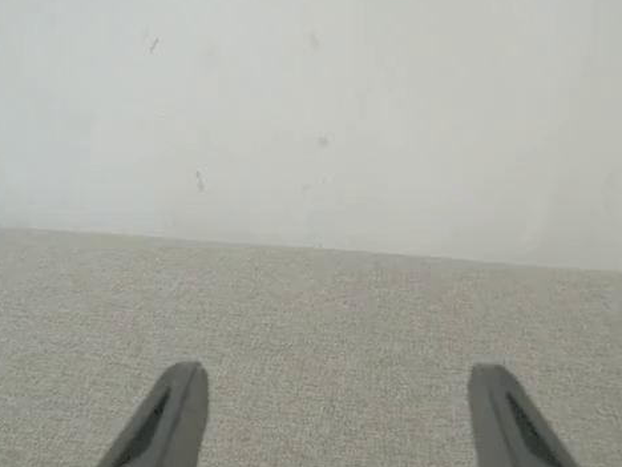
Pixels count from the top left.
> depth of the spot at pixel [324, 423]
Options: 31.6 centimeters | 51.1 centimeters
31.6 centimeters
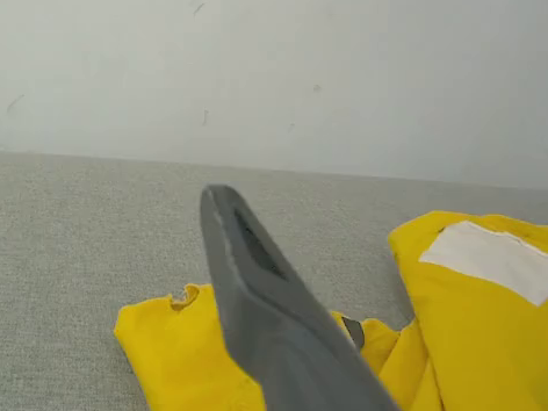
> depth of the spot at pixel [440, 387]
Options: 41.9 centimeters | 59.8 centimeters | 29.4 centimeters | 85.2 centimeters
29.4 centimeters
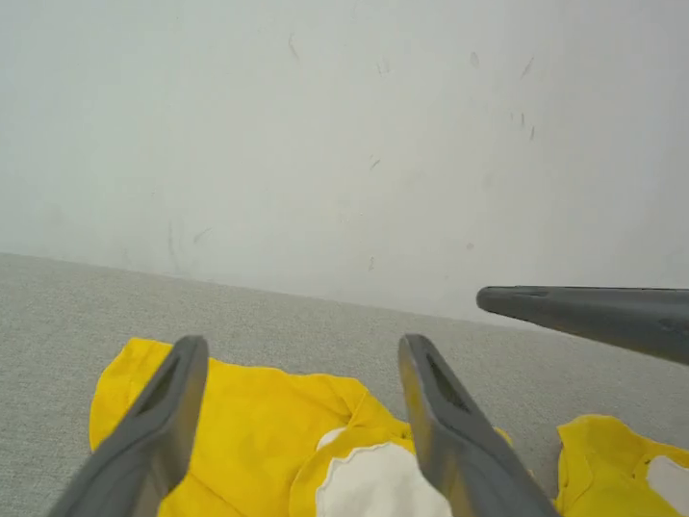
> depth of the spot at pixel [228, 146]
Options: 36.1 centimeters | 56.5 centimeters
56.5 centimeters
